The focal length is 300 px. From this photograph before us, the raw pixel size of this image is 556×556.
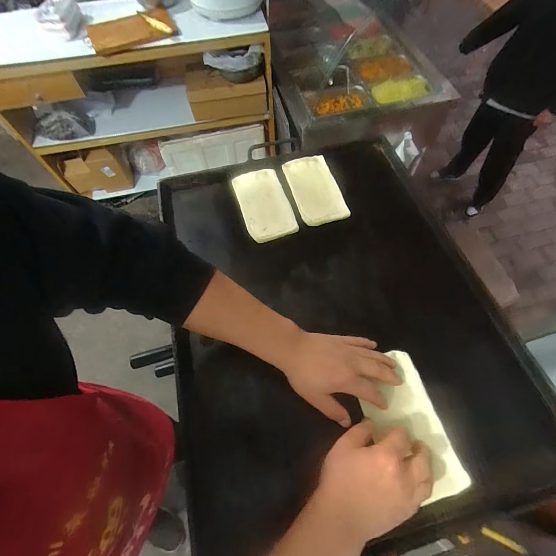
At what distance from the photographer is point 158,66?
123.1cm

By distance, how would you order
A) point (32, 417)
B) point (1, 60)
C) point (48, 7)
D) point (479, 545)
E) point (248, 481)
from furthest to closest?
point (1, 60) > point (48, 7) > point (479, 545) > point (248, 481) > point (32, 417)

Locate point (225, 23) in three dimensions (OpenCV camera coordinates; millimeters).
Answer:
(-193, -940, 1093)

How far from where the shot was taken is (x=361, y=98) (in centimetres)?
123.7

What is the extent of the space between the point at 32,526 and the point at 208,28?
1488mm

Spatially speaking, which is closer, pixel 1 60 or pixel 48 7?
pixel 48 7

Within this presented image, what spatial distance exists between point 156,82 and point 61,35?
15.05 inches

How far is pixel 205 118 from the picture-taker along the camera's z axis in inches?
52.62

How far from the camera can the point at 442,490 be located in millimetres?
354

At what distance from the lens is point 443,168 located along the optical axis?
2347 millimetres

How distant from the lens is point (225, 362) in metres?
0.460

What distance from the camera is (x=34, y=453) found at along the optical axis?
24.8 centimetres

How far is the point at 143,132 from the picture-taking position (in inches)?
52.53

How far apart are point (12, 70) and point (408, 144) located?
1494mm

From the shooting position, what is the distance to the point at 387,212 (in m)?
0.569

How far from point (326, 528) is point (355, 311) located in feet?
0.990

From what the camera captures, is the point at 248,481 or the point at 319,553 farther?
the point at 248,481

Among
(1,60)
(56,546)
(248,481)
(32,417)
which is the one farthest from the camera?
(1,60)

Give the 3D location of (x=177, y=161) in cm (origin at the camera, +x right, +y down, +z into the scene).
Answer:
(-50.5, -58.5, 148.7)

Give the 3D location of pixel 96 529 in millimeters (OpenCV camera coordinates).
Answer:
(-197, 273, 322)

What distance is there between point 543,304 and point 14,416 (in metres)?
2.599

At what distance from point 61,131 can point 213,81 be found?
2.273 feet
